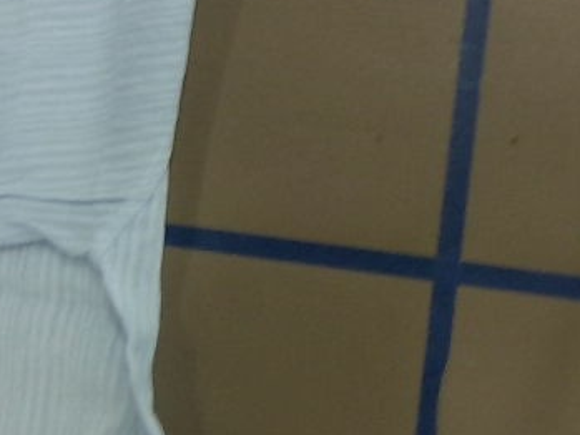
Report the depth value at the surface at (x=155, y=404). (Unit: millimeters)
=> 325
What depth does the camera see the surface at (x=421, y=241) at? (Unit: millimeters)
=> 314
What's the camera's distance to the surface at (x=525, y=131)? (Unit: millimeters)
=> 311
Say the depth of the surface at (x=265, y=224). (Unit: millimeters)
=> 323
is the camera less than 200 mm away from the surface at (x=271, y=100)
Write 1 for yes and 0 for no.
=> 0
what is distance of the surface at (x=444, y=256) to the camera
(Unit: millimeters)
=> 313
